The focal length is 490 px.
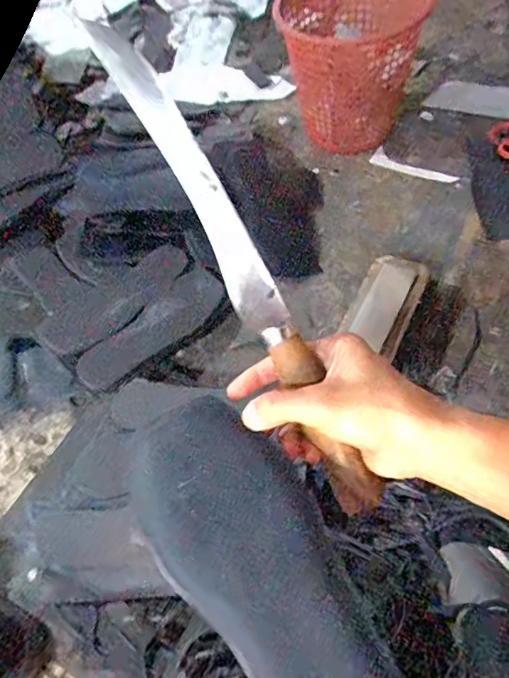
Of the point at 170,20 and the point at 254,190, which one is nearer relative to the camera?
the point at 254,190

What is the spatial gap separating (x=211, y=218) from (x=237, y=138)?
27.11 inches

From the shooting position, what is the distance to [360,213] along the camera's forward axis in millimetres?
871

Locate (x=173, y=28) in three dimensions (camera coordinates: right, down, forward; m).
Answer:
(-0.228, -0.870, 1.384)

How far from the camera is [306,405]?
11.81 inches

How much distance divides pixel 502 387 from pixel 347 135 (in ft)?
1.86

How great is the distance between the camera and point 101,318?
784 mm

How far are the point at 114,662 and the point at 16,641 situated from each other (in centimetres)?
12.0

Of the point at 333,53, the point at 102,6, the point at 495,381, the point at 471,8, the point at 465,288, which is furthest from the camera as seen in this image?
the point at 471,8

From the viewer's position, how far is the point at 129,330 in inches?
30.21

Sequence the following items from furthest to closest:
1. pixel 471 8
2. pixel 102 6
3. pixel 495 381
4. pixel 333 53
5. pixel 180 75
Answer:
pixel 471 8
pixel 102 6
pixel 180 75
pixel 333 53
pixel 495 381

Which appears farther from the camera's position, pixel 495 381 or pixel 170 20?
pixel 170 20

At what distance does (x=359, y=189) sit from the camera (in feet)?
2.99

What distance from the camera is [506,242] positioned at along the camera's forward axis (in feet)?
2.56

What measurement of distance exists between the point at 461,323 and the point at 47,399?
0.62 m

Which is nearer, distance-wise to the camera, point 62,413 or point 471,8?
point 62,413

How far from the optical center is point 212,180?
303 mm

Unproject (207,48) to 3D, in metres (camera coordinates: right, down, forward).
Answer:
(-0.124, -0.760, 1.292)

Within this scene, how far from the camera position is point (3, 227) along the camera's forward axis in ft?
2.83

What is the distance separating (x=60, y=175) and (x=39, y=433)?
0.45 metres

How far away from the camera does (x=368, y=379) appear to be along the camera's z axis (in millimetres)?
305

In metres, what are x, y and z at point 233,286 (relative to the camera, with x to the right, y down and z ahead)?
(-0.014, -0.035, 0.323)

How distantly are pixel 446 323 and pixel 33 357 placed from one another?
631mm
